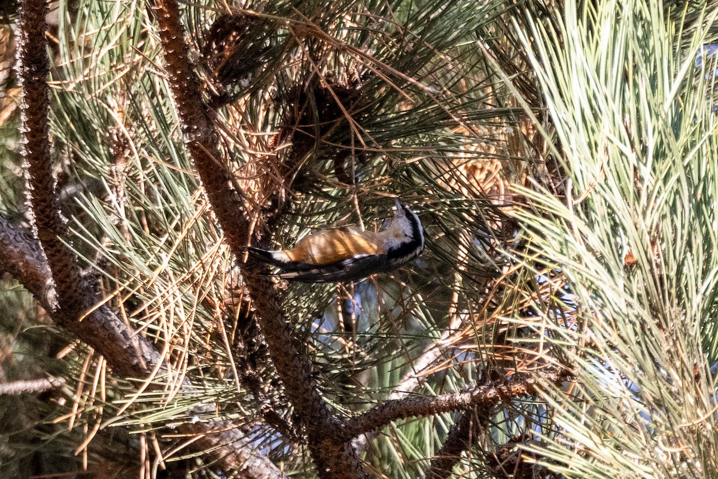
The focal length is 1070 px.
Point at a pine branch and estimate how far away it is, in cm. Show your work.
Pixel: (444, 402)
Edge pixels: (345, 424), (560, 377)
Apparent span = √((560 - 345)² + (424 - 377)²) = 220 px
Real span ≈ 12.3 cm
Depth = focal length × real span / apparent span = 1070 × 12.3 / 220 = 59.8 cm
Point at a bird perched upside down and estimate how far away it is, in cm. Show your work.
Pixel: (349, 251)
Edge pixels: (250, 255), (422, 237)
Apparent span = √((422 - 250)² + (255 - 237)²) = 173 px
Real span ≈ 11.0 cm
Depth = focal length × real span / apparent span = 1070 × 11.0 / 173 = 68.0 cm
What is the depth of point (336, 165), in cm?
62.1
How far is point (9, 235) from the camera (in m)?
0.638
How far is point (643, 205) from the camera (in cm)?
44.4
